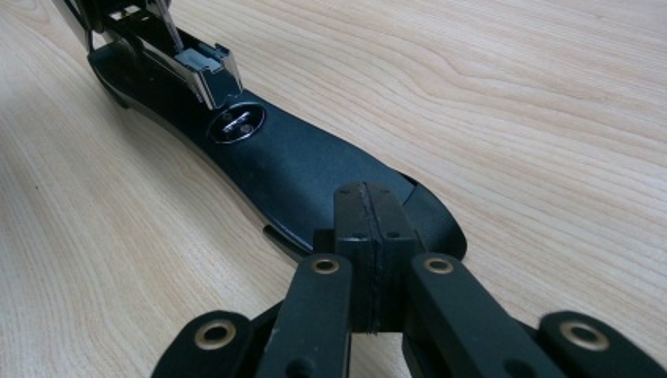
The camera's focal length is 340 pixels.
* **camera distance pixel (496, 161) minus pixel (121, 315):** 26 millimeters.
* **real distance pixel (121, 315) to pixel (301, 49):** 175 millimeters.
* **pixel (469, 292) camera depth:** 60 millimeters.
* **pixel (571, 226) or pixel (301, 49) in front:** Pixel (571, 226).
* **measured distance pixel (571, 226) to pixel (409, 363):** 91 millimeters.
* **distance pixel (496, 161) to pixel (469, 292):** 102 millimeters.
* **farther from lens, pixel (409, 363) or pixel (587, 156):** Pixel (587, 156).
